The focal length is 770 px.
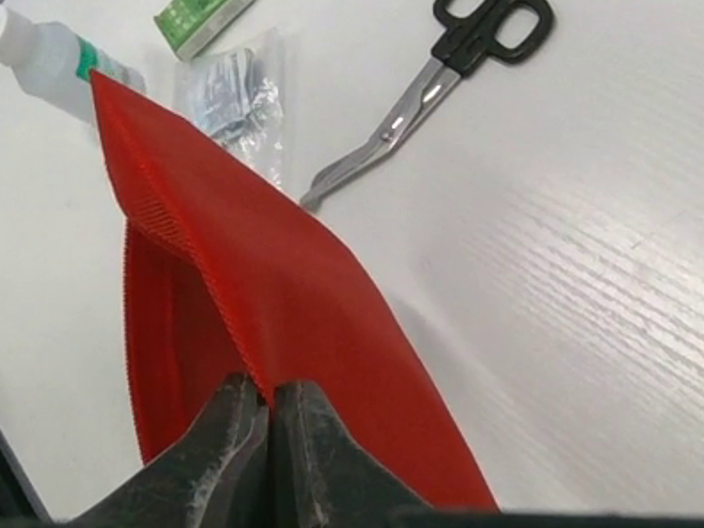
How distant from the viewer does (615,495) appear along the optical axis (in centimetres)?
28.8

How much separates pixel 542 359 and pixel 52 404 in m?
0.292

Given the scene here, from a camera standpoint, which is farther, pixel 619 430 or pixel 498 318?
pixel 498 318

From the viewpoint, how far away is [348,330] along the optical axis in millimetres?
194

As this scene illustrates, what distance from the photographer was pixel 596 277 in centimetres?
31.5

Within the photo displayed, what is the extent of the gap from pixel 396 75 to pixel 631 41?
11.0 centimetres

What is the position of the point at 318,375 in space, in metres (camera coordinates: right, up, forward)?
(-0.008, -0.024, 0.166)

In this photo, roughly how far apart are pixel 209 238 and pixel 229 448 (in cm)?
7.7

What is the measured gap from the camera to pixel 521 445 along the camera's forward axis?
1.016ft

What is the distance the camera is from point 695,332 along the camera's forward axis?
11.50 inches

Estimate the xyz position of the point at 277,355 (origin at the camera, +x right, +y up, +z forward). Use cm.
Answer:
(-1.5, -1.8, 15.1)

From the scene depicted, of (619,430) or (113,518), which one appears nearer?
(113,518)

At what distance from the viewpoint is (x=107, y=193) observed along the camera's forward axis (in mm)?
475

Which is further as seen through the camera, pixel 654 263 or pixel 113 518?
pixel 654 263

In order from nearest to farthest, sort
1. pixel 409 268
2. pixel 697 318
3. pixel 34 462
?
1. pixel 697 318
2. pixel 409 268
3. pixel 34 462

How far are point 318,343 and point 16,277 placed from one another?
1.277 feet

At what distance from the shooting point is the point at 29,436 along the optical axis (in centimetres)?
45.0

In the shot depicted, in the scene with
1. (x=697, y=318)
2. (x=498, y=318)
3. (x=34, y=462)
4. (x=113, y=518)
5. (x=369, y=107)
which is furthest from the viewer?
(x=34, y=462)

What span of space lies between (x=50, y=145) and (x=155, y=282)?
0.346 metres

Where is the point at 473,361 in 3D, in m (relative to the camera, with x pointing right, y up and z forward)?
(0.051, -0.041, 0.330)

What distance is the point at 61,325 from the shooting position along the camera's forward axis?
1.517ft

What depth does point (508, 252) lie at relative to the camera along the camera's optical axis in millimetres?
336

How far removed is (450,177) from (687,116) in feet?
0.324
